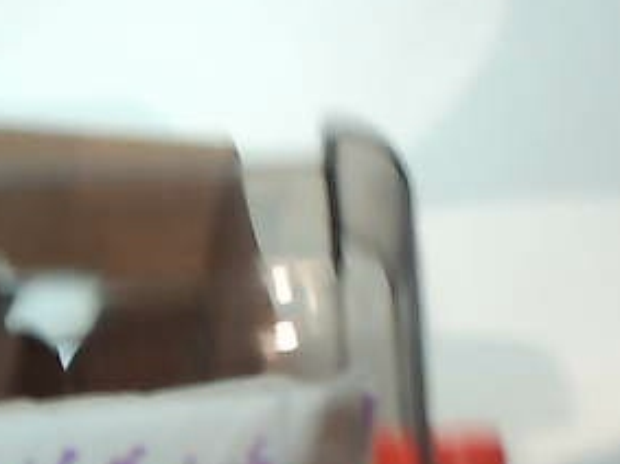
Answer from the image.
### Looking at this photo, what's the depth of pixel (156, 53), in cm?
Somewhere near 40.5 centimetres.

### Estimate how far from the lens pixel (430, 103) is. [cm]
It's 37.7 centimetres away.

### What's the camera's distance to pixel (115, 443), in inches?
It's roughly 3.1 inches from the lens.

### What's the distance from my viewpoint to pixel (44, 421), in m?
Its depth is about 0.079 metres.

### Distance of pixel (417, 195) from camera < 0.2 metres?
no

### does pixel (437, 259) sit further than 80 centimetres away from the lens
no

